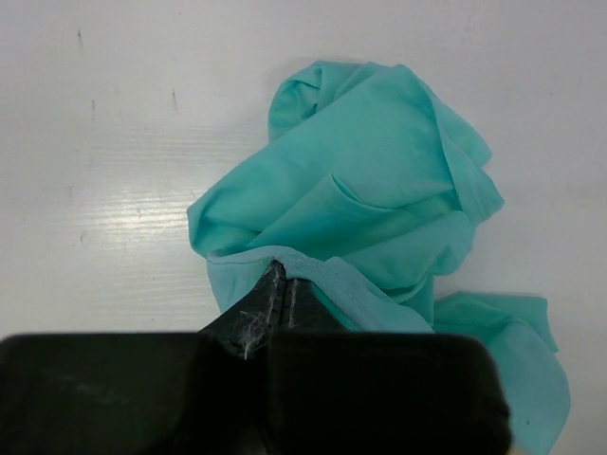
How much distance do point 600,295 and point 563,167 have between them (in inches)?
4.78

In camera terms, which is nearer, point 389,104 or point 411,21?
point 389,104

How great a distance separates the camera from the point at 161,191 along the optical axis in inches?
11.94

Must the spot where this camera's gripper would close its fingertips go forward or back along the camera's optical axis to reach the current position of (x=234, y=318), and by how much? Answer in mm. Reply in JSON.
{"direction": "back", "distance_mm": 60}

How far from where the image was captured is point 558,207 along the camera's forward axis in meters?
0.328

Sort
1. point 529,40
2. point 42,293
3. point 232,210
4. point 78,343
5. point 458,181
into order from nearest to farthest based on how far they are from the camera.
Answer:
point 78,343, point 458,181, point 232,210, point 42,293, point 529,40

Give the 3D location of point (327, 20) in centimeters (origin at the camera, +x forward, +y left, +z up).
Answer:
(30.9, -2.0, 17.6)

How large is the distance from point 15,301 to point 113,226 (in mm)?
99

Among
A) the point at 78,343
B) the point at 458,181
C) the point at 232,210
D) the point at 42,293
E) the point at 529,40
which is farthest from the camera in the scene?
the point at 529,40

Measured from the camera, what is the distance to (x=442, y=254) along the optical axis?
244mm

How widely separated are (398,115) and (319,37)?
0.383 feet

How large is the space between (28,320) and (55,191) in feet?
0.353

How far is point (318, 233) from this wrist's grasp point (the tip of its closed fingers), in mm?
107

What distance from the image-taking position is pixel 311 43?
1.011 ft

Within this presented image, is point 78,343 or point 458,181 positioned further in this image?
point 458,181

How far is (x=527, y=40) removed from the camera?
0.322m

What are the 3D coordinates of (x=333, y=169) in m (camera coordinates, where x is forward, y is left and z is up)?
(0.253, -0.020, 0.042)

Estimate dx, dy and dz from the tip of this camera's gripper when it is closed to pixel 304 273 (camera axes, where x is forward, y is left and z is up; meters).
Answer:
(-0.019, -0.007, 0.002)

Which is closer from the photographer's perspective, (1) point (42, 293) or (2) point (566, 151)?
(1) point (42, 293)

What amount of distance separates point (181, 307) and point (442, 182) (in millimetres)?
223

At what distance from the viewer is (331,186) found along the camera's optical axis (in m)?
0.236

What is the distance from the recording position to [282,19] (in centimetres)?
30.6

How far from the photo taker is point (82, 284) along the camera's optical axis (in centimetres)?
30.1

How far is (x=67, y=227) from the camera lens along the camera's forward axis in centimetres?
29.9

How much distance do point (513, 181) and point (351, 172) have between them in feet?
0.556

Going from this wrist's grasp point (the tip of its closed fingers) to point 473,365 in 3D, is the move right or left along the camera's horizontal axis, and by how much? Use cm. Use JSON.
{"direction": "right", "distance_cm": 2.1}

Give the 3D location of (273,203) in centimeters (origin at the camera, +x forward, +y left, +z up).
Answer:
(25.5, 2.0, 1.9)
